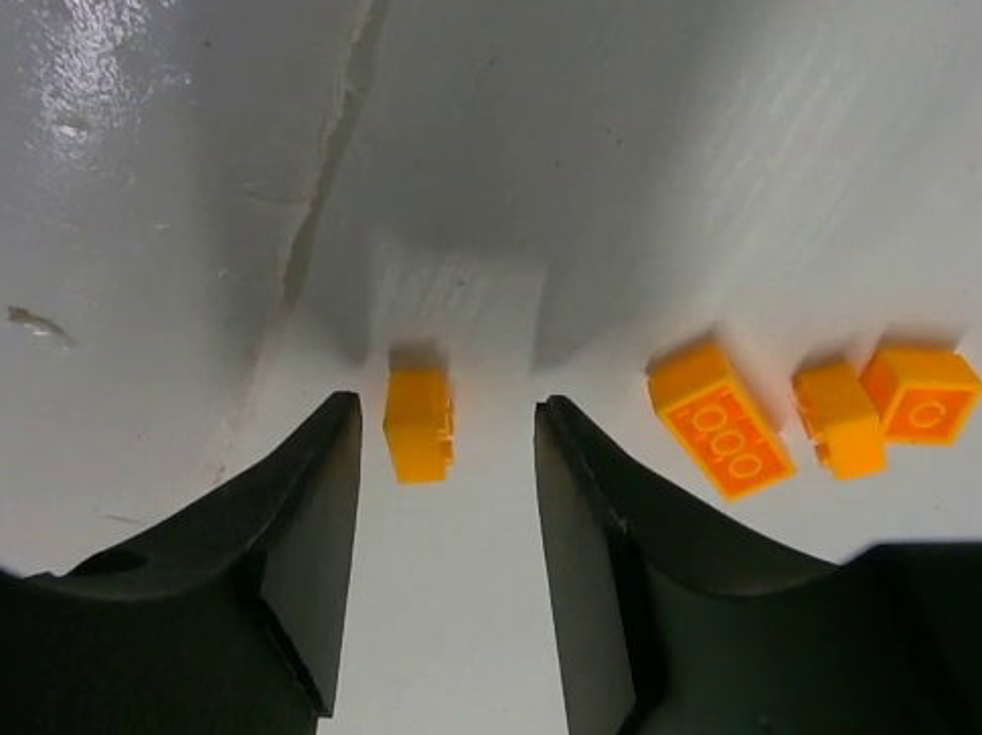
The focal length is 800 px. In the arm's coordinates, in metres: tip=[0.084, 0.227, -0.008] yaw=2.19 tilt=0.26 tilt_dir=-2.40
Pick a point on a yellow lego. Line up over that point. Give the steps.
Yellow lego: pixel (416, 426)
Where the gripper would land: (445, 411)
Gap right in the image ≈ -0.005 m
Gap up in the image ≈ 0.000 m
Image right, in the arm's axes = (cos(yaw), sin(yaw)) = (cos(2.19), sin(2.19)) = (-0.580, 0.814)
Image up, in the arm's axes = (-sin(yaw), cos(yaw)) = (-0.814, -0.580)
Move = gap right × image right + gap up × image up = -0.005 × (-0.580, 0.814) + 0.000 × (-0.814, -0.580) = (0.003, -0.004) m
New position = tip + move = (0.084, 0.227) + (0.003, -0.004) = (0.087, 0.223) m
Length of the move = √(0.003² + (-0.004)²) = 0.005 m
Lined up already (within 0.02 m)? 0.005 < 0.02, so yes
